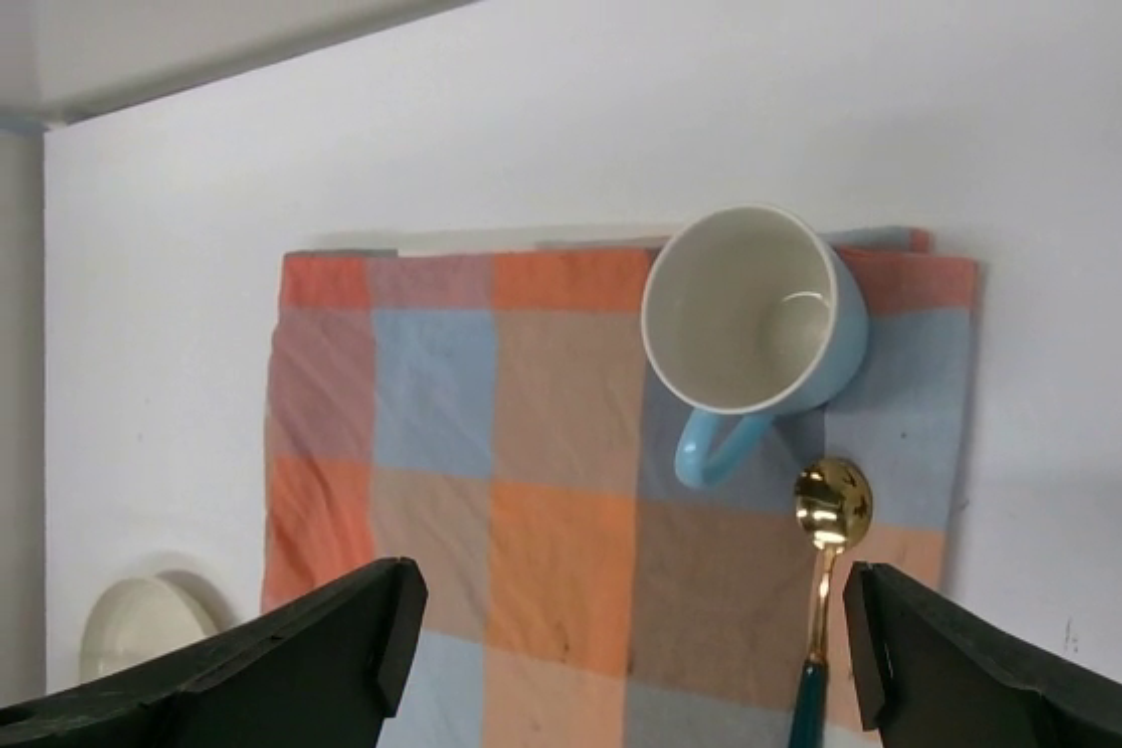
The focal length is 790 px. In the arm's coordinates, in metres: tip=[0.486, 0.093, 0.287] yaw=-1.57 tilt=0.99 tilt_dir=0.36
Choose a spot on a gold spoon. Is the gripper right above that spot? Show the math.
Gold spoon: at (833, 491)
Spot straight below the gripper: (900, 531)
Gap right in the image ≈ -0.031 m
Gap up in the image ≈ 0.019 m
Image right, in the arm's axes = (cos(yaw), sin(yaw)) = (cos(-1.57), sin(-1.57)) = (0.001, -1.000)
Image up, in the arm's axes = (-sin(yaw), cos(yaw)) = (1.000, 0.001)
Move = gap right × image right + gap up × image up = -0.031 × (0.001, -1.000) + 0.019 × (1.000, 0.001) = (0.019, 0.031) m
Goal = tip + move = (0.486, 0.093) + (0.019, 0.031) = (0.505, 0.124) m
Length of the move = √(0.019² + 0.031²) = 0.036 m
Lined up (within 0.02 m)? 0.036 ≥ 0.02, so no
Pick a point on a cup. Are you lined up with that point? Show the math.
Cup: at (757, 322)
Spot straight below the gripper: (900, 531)
Gap right in the image ≈ -0.068 m
Gap up in the image ≈ 0.104 m
Image right, in the arm's axes = (cos(yaw), sin(yaw)) = (cos(-1.57), sin(-1.57)) = (0.001, -1.000)
Image up, in the arm's axes = (-sin(yaw), cos(yaw)) = (1.000, 0.001)
Move = gap right × image right + gap up × image up = -0.068 × (0.001, -1.000) + 0.104 × (1.000, 0.001) = (0.104, 0.068) m
Goal = tip + move = (0.486, 0.093) + (0.104, 0.068) = (0.590, 0.161) m
Length of the move = √(0.104² + 0.068²) = 0.124 m
Lined up (within 0.02 m)? 0.124 ≥ 0.02, so no
